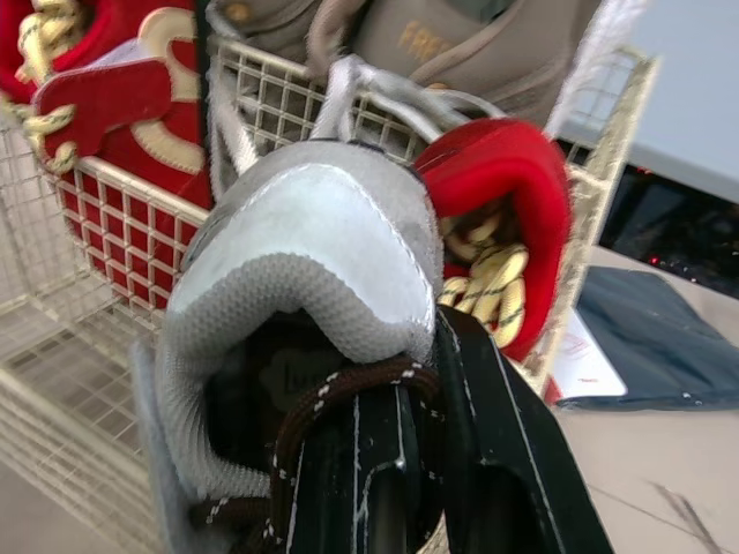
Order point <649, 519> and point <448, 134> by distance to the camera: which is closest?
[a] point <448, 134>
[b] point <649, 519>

[a]

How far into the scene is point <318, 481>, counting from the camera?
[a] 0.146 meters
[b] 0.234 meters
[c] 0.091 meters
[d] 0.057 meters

[d]

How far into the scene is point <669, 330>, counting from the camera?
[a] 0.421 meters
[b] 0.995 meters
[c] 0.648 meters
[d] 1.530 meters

[a]

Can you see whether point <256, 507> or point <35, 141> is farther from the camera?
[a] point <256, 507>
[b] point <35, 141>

[b]

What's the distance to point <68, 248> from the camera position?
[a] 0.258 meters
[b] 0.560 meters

[a]

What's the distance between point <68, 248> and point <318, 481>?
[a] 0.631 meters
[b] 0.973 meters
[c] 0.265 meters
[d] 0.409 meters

[c]

